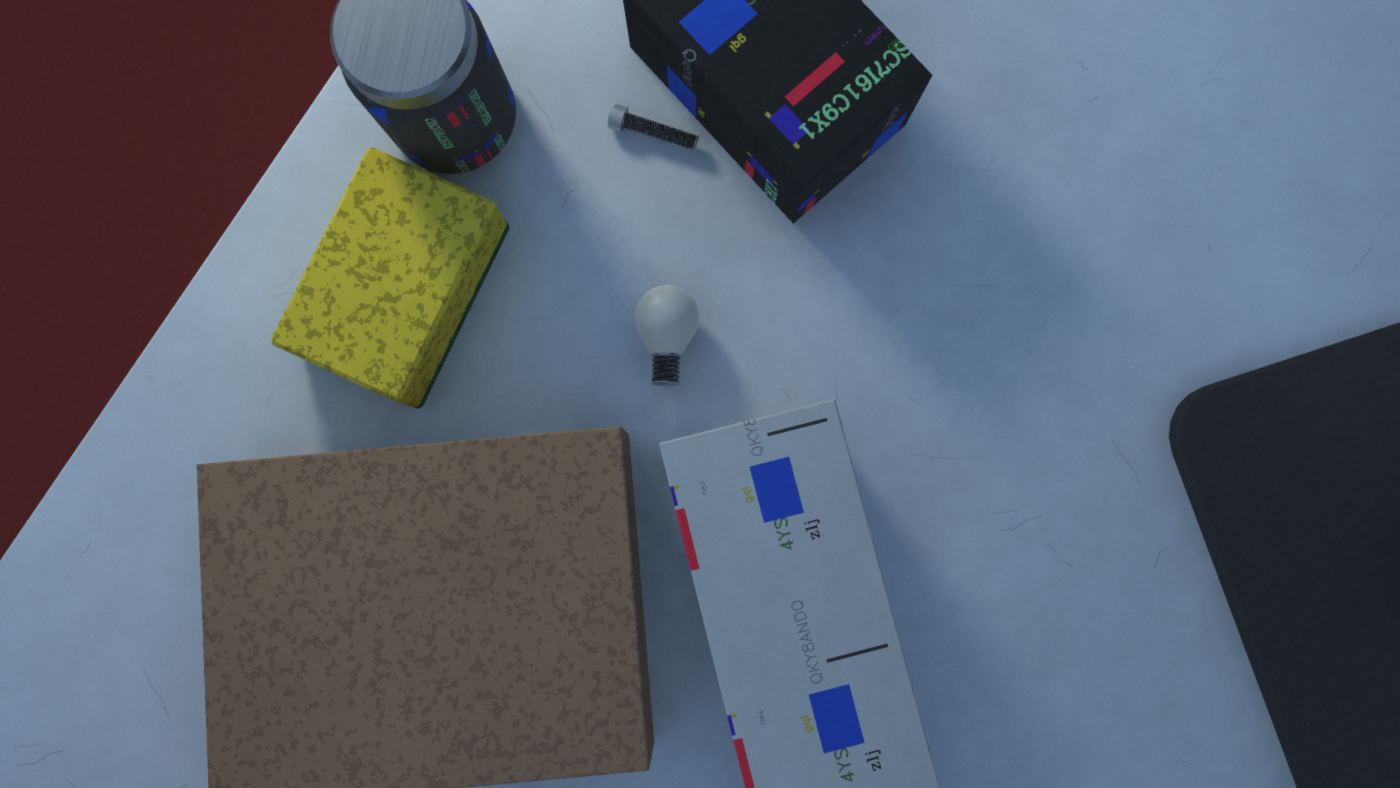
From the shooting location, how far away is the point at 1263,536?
0.474m

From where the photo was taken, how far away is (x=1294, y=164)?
504mm

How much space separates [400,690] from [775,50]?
1.039 feet

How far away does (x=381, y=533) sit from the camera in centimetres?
43.4

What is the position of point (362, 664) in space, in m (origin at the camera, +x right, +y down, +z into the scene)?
(-0.141, 0.113, 0.428)

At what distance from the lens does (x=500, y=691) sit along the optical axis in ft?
1.402

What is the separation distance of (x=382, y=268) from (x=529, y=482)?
11.9 cm

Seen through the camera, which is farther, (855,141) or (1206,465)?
(1206,465)

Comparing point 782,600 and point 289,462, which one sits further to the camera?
point 289,462

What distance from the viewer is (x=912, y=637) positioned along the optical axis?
47.9cm

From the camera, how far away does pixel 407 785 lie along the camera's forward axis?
1.388 feet

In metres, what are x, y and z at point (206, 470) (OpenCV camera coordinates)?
(-0.211, 0.033, 0.437)

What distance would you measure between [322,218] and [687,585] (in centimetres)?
25.2

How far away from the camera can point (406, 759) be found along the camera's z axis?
42.4cm

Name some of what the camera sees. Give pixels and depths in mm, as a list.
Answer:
- jar (426, 78): 410 mm
- bolt (649, 127): 497 mm

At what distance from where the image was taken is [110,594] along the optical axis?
482 millimetres

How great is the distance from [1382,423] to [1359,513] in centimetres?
4.4

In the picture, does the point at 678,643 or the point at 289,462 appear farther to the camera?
the point at 678,643
